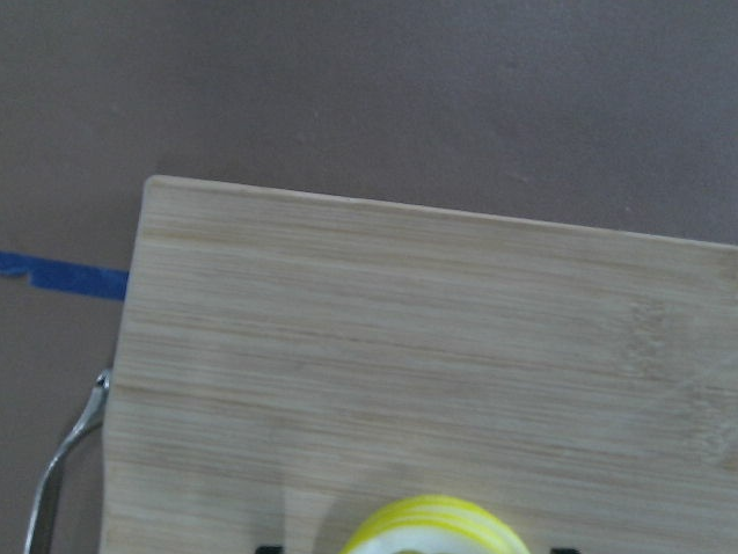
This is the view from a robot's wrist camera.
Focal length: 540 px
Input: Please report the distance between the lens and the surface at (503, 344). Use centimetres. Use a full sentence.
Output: The distance from the camera to the surface at (503, 344) comes out to 16.2 centimeters.
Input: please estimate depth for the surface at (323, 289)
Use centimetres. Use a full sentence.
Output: The camera sees the surface at (323, 289) at a depth of 16.5 centimeters.
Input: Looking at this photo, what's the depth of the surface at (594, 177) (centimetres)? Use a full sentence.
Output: The distance from the camera to the surface at (594, 177) comes out to 18.0 centimeters.
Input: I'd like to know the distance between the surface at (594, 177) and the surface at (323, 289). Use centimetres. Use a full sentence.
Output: The distance from the surface at (594, 177) to the surface at (323, 289) is 9.8 centimeters.
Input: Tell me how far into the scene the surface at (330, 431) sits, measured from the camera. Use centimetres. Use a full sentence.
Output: By my estimate, the surface at (330, 431) is 16.2 centimeters from the camera.
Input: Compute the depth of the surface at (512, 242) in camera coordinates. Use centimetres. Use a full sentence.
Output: The distance between the lens and the surface at (512, 242) is 16.5 centimeters.
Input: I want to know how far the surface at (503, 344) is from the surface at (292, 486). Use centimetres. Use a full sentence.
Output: The distance of the surface at (503, 344) from the surface at (292, 486) is about 7.7 centimeters.
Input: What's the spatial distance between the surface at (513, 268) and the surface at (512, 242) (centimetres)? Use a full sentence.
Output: The distance of the surface at (513, 268) from the surface at (512, 242) is about 0.8 centimeters.
